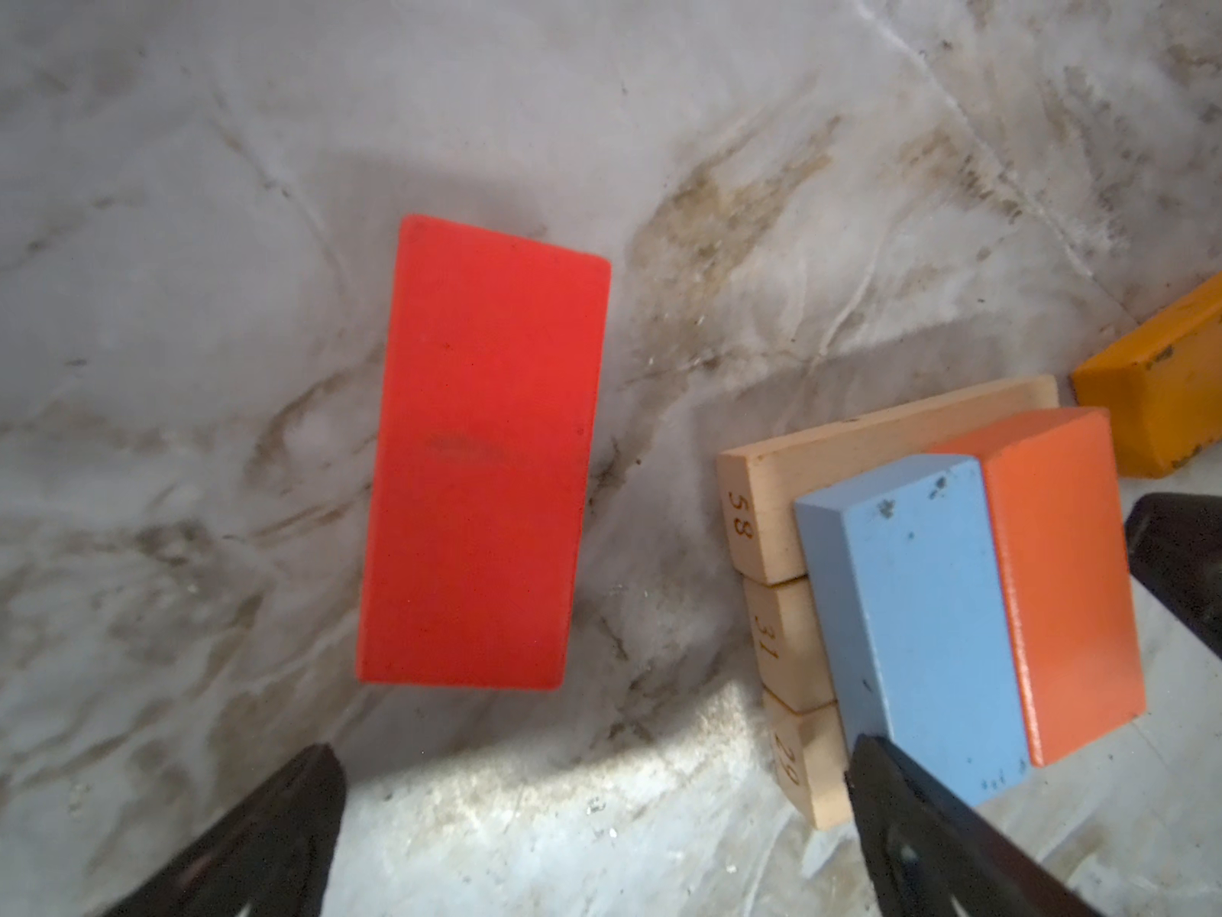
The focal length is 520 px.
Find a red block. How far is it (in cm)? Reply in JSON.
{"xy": [493, 358], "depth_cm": 7.5}
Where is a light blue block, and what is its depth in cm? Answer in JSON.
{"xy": [895, 529], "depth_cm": 8.8}
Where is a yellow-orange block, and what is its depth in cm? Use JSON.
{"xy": [1221, 351], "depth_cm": 12.2}
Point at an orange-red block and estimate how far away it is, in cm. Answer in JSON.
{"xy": [1043, 453], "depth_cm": 9.4}
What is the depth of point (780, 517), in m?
0.101
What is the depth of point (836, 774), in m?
0.107
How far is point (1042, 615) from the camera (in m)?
0.096
